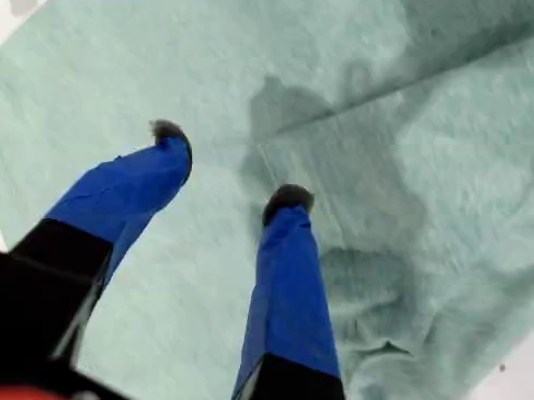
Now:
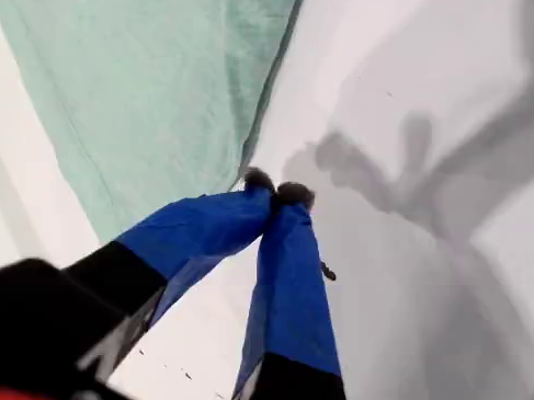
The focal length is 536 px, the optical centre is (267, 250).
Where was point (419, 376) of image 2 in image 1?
out of view
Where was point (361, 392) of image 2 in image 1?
out of view
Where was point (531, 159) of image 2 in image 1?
out of view
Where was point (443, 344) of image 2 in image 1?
out of view
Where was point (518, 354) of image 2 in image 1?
out of view
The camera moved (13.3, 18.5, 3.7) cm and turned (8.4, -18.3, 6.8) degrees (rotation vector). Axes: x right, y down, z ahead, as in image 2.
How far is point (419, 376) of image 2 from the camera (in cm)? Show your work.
In image 1: out of view, so can't triangulate
Depth ≈ 19.2 cm
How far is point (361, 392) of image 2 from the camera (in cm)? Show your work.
In image 1: out of view, so can't triangulate
Depth ≈ 21.1 cm
